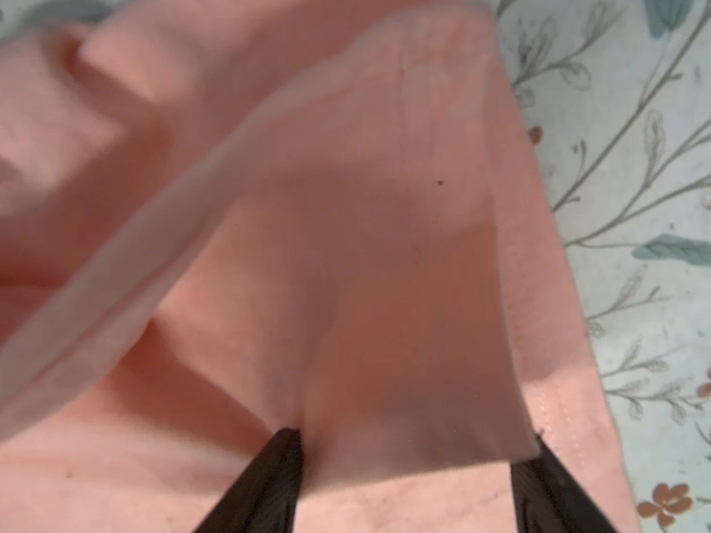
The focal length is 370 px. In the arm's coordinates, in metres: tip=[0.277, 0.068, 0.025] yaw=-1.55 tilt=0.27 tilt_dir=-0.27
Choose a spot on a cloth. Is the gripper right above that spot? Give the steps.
Cloth: at (226, 234)
Spot straight below the gripper: (401, 407)
Error right in the image ≈ -0.044 m
Error up in the image ≈ 0.050 m
Image right, in the arm's axes = (cos(yaw), sin(yaw)) = (cos(-1.55), sin(-1.55)) = (0.021, -1.000)
Image up, in the arm's axes = (-sin(yaw), cos(yaw)) = (1.000, 0.021)
Move = error right × image right + error up × image up = -0.044 × (0.021, -1.000) + 0.050 × (1.000, 0.021) = (0.049, 0.045) m
New position = tip + move = (0.277, 0.068) + (0.049, 0.045) = (0.326, 0.113) m
Distance to move = √(0.049² + 0.045²) = 0.067 m
Lined up (within 0.02 m)? 0.067 ≥ 0.02, so no
